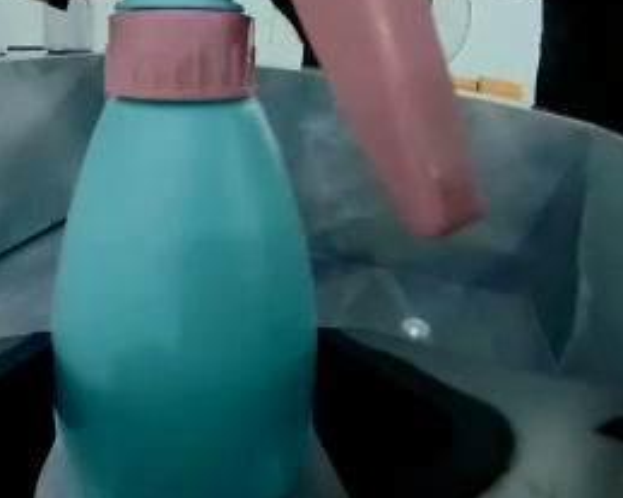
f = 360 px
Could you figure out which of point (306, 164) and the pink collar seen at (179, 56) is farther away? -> point (306, 164)
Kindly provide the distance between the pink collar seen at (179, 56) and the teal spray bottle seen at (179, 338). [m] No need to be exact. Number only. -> 0.05
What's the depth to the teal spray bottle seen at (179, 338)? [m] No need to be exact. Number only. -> 0.06
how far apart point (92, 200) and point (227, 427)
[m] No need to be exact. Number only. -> 0.05
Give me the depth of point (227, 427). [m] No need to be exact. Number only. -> 0.07
